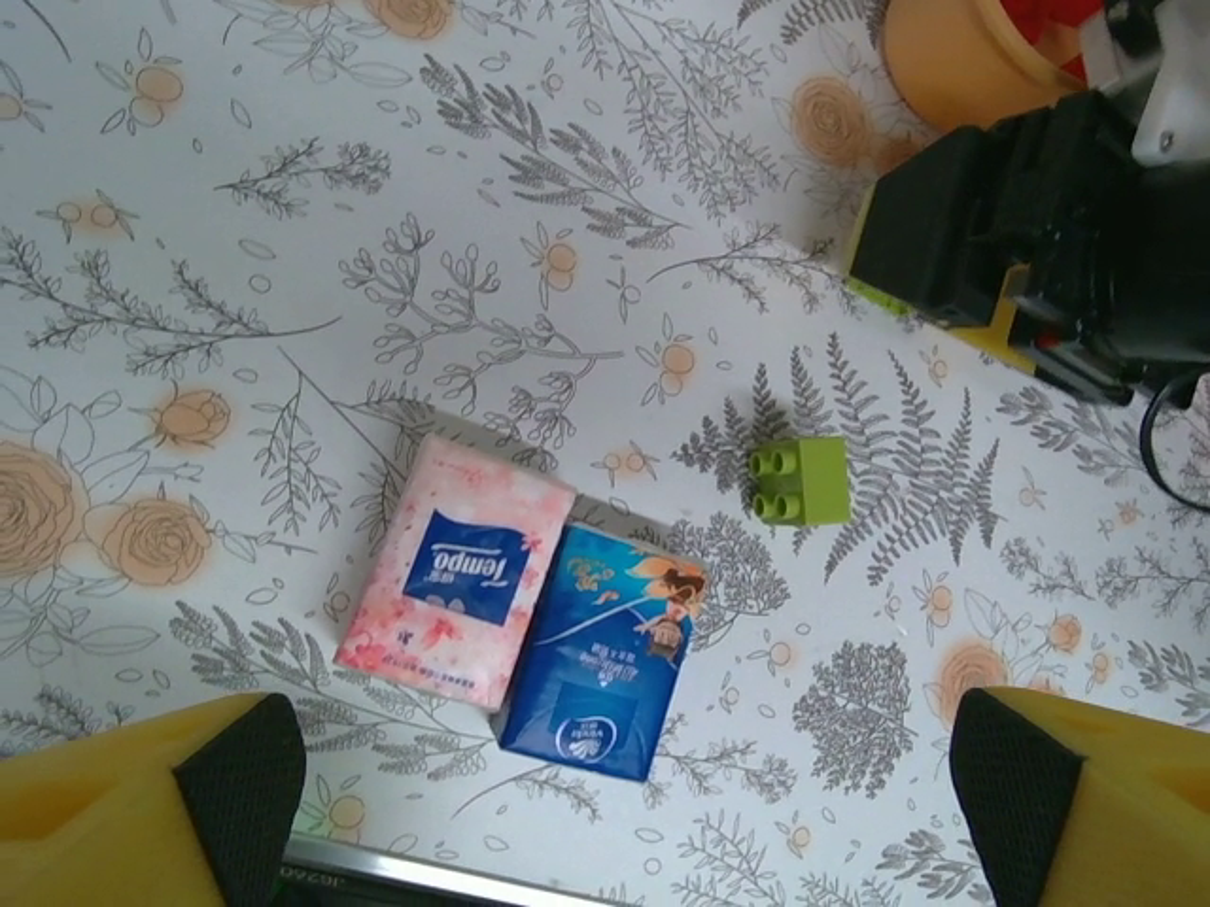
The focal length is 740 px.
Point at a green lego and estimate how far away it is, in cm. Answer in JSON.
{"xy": [800, 477], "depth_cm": 26.2}
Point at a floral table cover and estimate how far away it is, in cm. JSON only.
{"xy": [316, 235], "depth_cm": 24.5}
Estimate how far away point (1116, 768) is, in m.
0.07
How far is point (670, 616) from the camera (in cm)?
24.6
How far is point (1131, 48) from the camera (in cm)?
22.4
